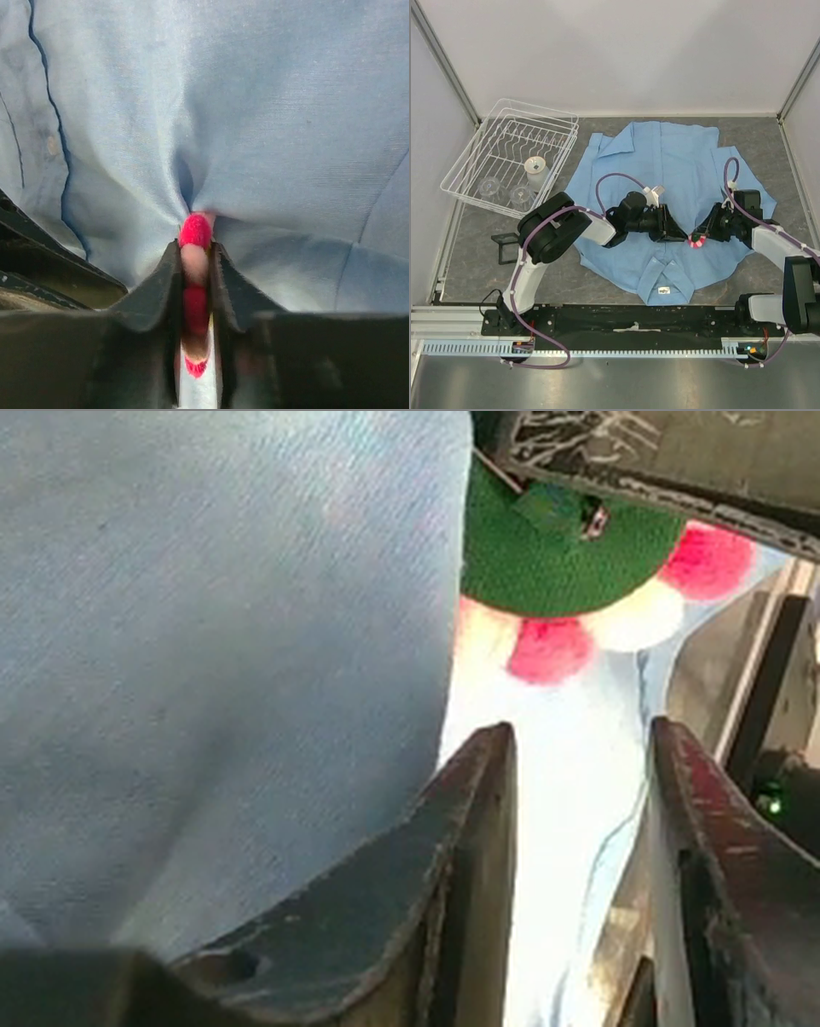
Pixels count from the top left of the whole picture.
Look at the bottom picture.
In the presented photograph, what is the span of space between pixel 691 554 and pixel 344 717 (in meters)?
0.060

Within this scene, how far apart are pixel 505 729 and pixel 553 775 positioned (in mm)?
85

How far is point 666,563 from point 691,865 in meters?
0.072

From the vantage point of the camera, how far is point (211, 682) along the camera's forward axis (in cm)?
13.1

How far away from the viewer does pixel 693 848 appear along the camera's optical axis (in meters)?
0.102

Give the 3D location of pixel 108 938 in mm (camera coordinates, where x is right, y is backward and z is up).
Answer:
(-31, -127, -22)

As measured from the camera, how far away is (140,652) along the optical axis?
0.399 ft

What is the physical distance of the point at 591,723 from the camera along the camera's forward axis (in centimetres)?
24.9

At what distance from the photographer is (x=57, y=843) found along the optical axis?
4.70 inches

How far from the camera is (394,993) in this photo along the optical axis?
0.241 ft

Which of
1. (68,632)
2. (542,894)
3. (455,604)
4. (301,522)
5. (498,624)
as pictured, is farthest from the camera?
(542,894)

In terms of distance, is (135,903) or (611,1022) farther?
(611,1022)

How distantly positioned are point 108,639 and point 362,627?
0.038m

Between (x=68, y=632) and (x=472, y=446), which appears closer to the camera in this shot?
(x=68, y=632)

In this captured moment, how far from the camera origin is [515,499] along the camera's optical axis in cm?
16.0

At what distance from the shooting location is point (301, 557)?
136mm

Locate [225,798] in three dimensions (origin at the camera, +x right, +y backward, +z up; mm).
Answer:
(-21, -138, -9)
